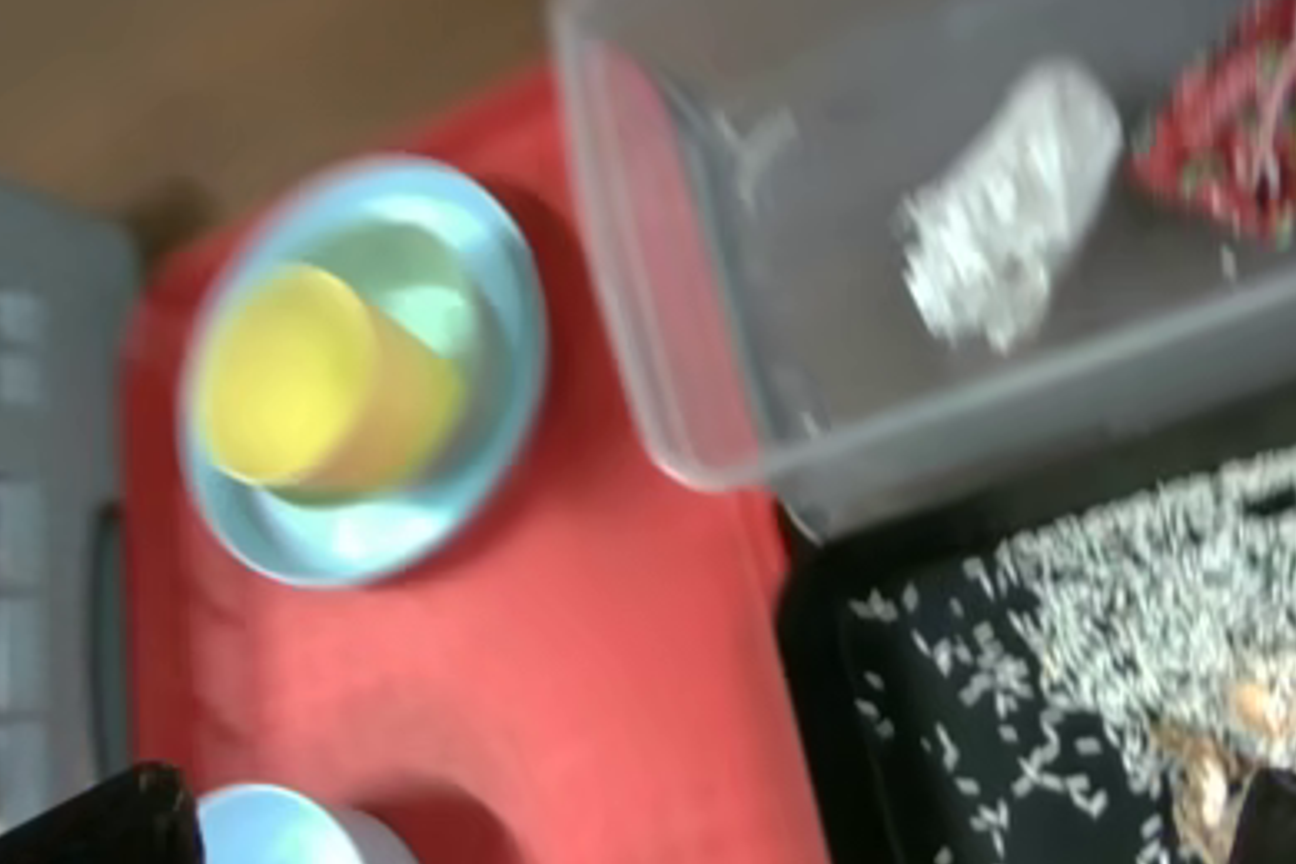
[request] Distance of the pale blue plate located at (397, 224) from the lens, in m? Answer in a sentence.
[reply] The depth is 0.467 m.
[request] The yellow cup width, in m? Tell me briefly.
[reply] About 0.090 m, judging by the image.
[request] What does the pale blue plate located at (397, 224) measure across, in m? Tell me briefly.
[reply] Close to 0.184 m.
